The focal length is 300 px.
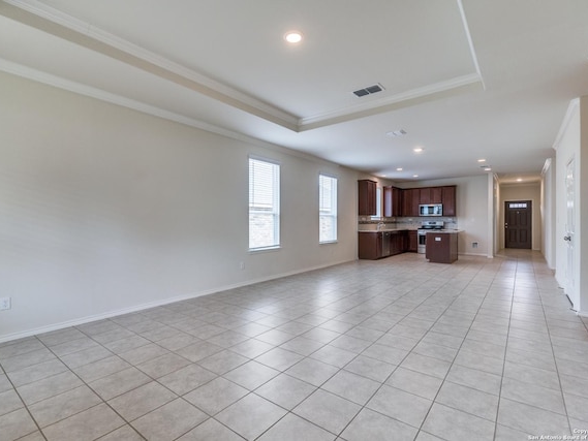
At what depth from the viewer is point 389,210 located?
10.8 meters

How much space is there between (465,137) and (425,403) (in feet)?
16.3

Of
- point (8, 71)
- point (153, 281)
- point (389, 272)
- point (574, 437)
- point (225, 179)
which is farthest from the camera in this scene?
point (389, 272)

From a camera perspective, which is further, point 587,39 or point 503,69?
point 503,69

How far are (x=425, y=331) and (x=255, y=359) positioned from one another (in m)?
1.89

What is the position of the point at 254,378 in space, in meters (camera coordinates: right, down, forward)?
(-0.30, 1.22, 2.29)

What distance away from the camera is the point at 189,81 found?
342 cm

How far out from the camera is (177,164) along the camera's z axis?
4368 mm

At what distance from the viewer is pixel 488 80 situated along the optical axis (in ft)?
10.7

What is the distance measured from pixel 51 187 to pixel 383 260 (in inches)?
310

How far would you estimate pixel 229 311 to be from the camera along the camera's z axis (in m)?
3.94

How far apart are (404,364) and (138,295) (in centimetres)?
332

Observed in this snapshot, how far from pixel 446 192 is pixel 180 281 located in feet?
30.7

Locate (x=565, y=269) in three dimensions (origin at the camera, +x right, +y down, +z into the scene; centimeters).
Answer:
(439, 78, 495)

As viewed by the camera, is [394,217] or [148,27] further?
[394,217]

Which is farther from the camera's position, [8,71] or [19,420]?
[8,71]

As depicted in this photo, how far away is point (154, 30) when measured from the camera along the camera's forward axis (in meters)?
2.65

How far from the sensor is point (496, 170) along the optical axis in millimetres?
9193

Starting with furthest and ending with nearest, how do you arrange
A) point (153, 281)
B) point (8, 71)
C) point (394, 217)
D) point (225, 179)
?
point (394, 217)
point (225, 179)
point (153, 281)
point (8, 71)

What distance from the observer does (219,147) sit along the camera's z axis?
16.3 feet

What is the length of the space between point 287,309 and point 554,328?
3.02 meters

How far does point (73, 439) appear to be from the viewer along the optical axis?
163 cm

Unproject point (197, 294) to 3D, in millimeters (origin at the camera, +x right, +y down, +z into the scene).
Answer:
(-1510, 1164, 4637)
